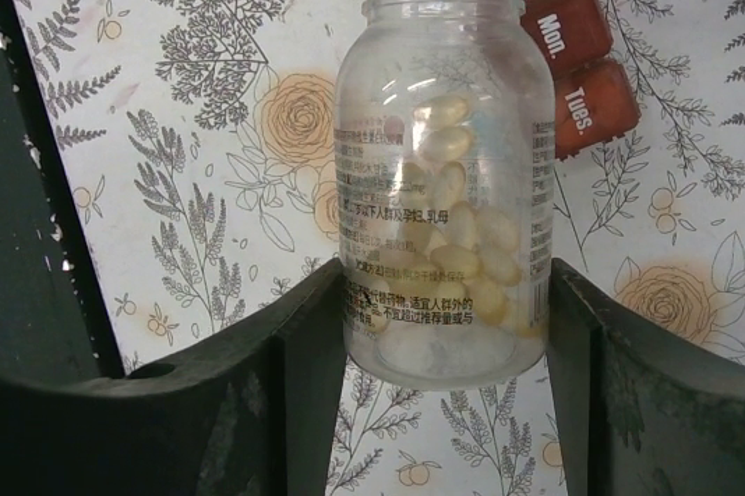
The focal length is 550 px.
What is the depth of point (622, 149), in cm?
22.8
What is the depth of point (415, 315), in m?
0.112
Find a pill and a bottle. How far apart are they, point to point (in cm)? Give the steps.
Pill: at (445, 145), depth ≈ 10.7 cm
Bottle: at (445, 94), depth ≈ 10.7 cm
Difference across the image ≈ 1.0 cm
Depth difference = 10.7 - 10.7 = 0.0 cm
Distance = sqrt(difference across the image^2 + depth difference^2) = sqrt(1.0^2 + 0.0^2) = 1.0 cm
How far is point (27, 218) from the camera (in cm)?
23.6
